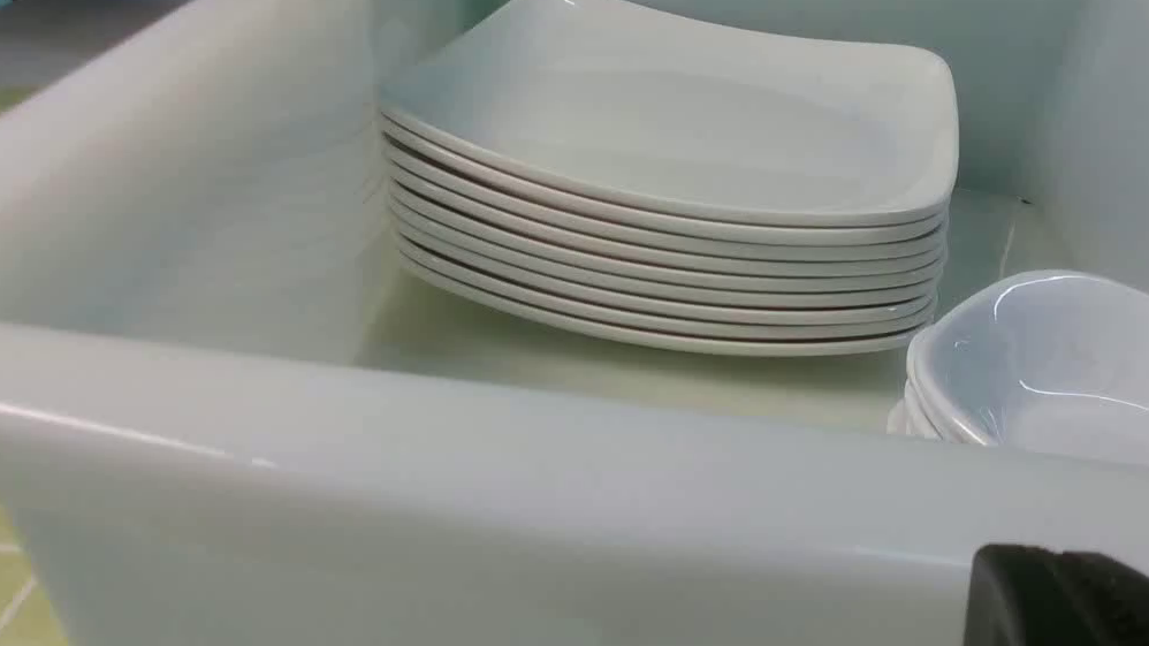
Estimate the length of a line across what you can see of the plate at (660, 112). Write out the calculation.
Physical size: about 22.9 cm
Opposite edges: (420, 64), (957, 159)
Apparent size = sqrt((957 - 420)^2 + (159 - 64)^2) = 545 px
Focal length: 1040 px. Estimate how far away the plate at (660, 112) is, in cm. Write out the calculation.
Distance = focal length * physical size / apparent size = 1040 * 22.9 / 545 = 43.7 cm
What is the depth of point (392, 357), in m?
0.412
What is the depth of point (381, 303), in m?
0.436
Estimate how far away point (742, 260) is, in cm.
39.5
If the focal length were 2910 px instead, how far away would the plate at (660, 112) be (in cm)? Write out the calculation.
Distance = focal length * physical size / apparent size = 2910 * 22.9 / 545 = 122.3 cm
